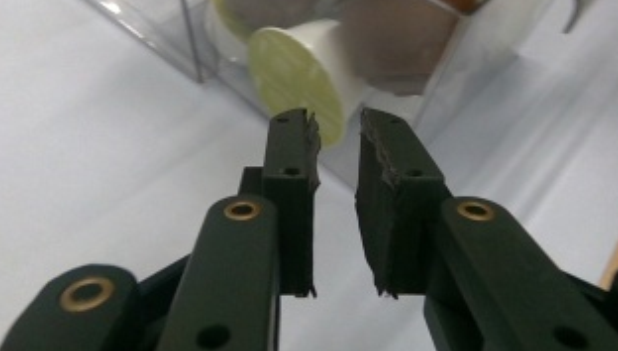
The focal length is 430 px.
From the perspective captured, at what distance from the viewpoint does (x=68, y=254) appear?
165mm

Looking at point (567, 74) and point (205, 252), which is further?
point (567, 74)

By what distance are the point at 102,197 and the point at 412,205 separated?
0.487 ft

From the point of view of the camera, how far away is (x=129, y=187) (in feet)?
0.599

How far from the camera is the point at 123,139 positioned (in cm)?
19.5

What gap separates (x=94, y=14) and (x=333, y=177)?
17.3 cm

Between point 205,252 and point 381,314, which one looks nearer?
point 205,252

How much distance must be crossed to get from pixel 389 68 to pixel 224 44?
0.085 metres

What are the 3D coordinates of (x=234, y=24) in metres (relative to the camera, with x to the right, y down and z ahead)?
(-0.031, -0.062, 0.173)

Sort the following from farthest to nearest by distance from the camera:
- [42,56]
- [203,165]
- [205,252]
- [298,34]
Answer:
1. [42,56]
2. [203,165]
3. [298,34]
4. [205,252]

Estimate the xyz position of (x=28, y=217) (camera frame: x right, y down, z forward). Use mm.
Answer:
(-113, 17, 173)

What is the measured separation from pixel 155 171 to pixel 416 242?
0.462ft

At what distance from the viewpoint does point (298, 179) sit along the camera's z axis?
77mm

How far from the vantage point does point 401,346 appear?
0.154 metres

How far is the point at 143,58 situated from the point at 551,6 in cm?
24.9

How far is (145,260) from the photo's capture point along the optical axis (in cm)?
16.6

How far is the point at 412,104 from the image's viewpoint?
13.6 centimetres

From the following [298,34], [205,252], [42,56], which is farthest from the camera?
[42,56]

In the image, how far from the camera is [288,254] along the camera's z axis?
8.0 centimetres

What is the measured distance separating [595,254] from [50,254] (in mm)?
216

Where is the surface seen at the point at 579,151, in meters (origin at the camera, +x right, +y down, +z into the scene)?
(0.129, -0.011, 0.204)

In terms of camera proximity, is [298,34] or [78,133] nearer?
[298,34]

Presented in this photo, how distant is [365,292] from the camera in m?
0.163
